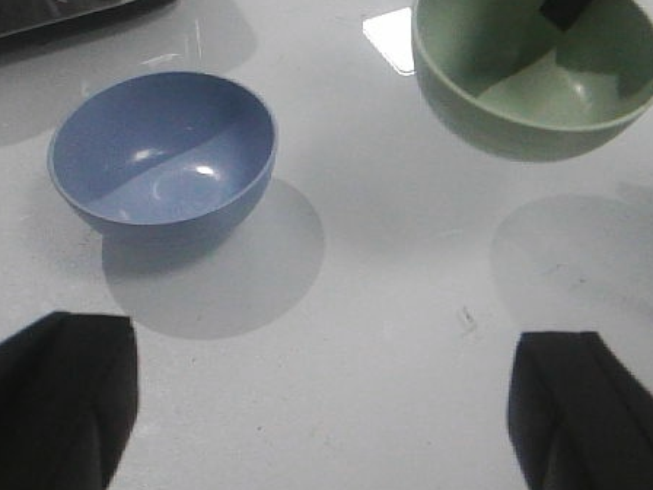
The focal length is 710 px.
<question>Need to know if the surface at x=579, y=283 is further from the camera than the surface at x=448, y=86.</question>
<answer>Yes.</answer>
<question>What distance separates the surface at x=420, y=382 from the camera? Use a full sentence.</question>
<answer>The picture puts the surface at x=420, y=382 at a depth of 39.0cm.</answer>
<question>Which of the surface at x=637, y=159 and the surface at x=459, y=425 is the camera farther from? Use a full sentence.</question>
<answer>Between the surface at x=459, y=425 and the surface at x=637, y=159, the one that lies farther from the camera is the surface at x=637, y=159.</answer>
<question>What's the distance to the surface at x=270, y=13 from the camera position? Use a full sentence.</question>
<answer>From the lens, the surface at x=270, y=13 is about 61.3cm away.</answer>
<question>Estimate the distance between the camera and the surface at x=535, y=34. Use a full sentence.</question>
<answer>The distance between the lens and the surface at x=535, y=34 is 41.2cm.</answer>
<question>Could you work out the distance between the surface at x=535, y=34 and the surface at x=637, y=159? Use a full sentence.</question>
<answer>The surface at x=535, y=34 and the surface at x=637, y=159 sit about 14.0cm from each other.</answer>
